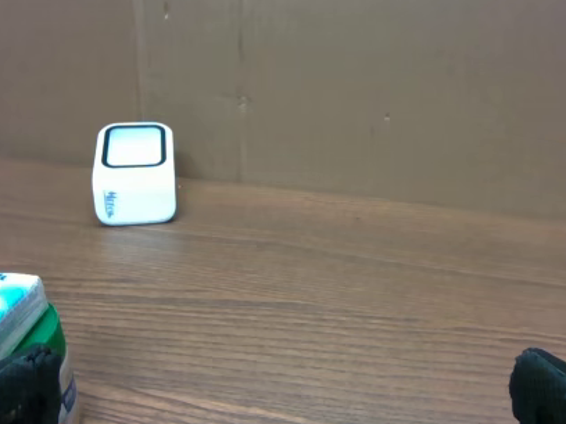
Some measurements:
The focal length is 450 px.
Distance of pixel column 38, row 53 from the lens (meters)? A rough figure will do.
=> around 0.64m
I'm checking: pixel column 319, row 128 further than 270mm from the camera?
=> yes
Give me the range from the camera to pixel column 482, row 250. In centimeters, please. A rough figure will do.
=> around 50cm
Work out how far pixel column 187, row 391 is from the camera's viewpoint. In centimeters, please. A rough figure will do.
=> around 32cm
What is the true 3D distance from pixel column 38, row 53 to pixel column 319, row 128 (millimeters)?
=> around 411mm
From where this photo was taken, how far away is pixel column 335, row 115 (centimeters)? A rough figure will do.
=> around 59cm
